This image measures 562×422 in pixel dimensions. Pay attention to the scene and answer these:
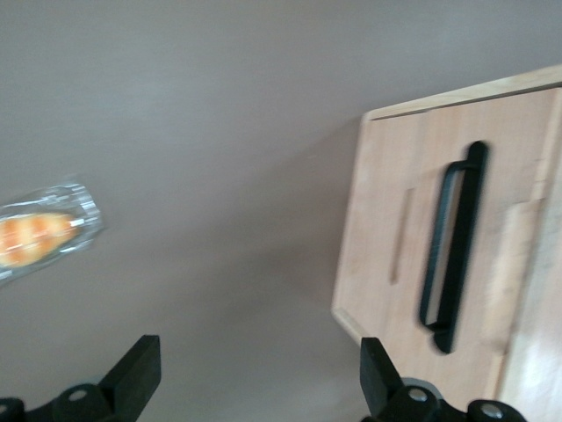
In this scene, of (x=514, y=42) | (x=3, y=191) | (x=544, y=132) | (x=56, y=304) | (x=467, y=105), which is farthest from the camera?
(x=514, y=42)

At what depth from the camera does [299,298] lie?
548mm

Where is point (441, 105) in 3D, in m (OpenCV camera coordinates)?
(0.165, -0.114, 0.353)

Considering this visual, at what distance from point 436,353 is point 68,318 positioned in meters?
0.45

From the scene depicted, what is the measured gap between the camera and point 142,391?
0.424 ft

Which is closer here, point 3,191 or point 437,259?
point 437,259

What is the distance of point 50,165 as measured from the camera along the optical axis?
0.42m

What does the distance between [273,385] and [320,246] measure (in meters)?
0.24

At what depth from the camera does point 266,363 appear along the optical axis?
0.55m

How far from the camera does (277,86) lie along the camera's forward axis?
483mm

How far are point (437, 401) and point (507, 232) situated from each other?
222mm

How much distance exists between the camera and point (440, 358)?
328 millimetres

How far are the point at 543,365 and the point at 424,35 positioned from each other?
0.48 meters

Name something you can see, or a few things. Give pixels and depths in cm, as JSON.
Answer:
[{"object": "handle", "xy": [453, 250], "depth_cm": 30.9}, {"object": "wrapped orange bread roll", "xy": [39, 233], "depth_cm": 40.0}]

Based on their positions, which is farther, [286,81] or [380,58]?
[380,58]

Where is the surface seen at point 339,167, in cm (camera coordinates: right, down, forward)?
(8.7, -7.5, 53.2)

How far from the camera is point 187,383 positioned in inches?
20.25

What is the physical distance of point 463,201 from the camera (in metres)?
0.30
